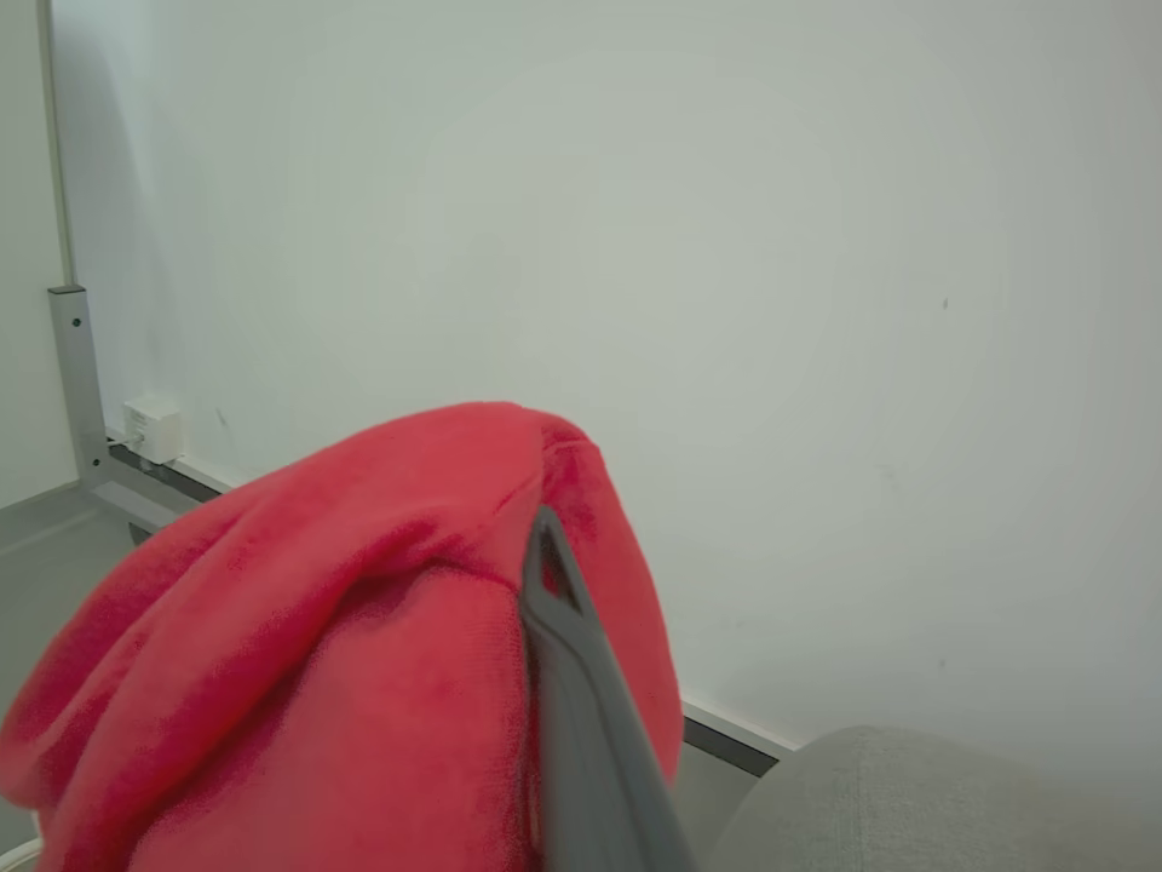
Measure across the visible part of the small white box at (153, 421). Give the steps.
Real size ≈ 11.4 cm
Endpoints: (153, 394), (153, 462)
Size in pixels = 462 - 394 = 68 px
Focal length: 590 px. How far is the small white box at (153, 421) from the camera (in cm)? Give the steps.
Distance from the camera = focal length × real size / size in pixels = 590 × 11.4 / 68 = 98.9 cm
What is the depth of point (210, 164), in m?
0.788
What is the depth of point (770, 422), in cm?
60.1
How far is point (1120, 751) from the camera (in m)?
0.563
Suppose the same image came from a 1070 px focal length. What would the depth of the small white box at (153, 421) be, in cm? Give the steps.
Distance from the camera = focal length × real size / size in pixels = 1070 × 11.4 / 68 = 179.4 cm
